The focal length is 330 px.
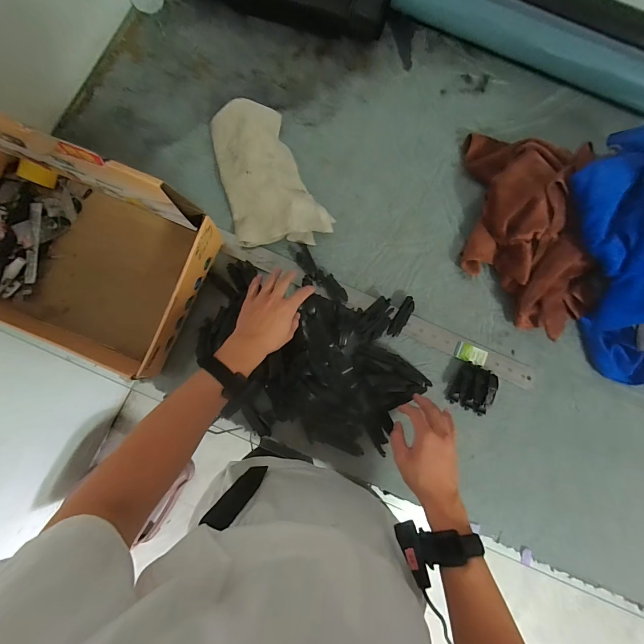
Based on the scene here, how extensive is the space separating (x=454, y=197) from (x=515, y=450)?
0.504 metres

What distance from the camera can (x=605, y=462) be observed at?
608mm

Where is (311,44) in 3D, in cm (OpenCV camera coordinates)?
(-2.4, -63.1, 74.9)

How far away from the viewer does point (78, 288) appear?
0.629 m

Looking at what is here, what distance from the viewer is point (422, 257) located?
0.656 m

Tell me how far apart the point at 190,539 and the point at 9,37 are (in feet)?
2.872

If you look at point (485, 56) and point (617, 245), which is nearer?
point (617, 245)

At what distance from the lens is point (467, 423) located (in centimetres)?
60.1

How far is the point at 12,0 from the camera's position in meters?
0.571

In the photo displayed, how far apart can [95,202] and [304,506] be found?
666 millimetres

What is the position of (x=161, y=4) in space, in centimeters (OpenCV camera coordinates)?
(-36.0, -71.0, 73.5)

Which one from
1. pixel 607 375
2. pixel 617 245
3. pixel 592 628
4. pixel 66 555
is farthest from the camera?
pixel 592 628

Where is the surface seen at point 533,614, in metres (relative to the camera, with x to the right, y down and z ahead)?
(0.996, 1.375, 1.547)

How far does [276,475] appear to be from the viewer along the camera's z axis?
517mm

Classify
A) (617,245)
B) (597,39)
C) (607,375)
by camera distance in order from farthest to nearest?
(597,39)
(607,375)
(617,245)

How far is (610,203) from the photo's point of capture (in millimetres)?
524

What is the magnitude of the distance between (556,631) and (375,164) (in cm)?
217.9

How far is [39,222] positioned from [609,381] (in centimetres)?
109.4

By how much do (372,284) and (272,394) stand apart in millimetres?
283

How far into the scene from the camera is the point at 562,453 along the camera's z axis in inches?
23.85

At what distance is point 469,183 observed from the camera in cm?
67.6

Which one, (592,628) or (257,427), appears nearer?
(257,427)
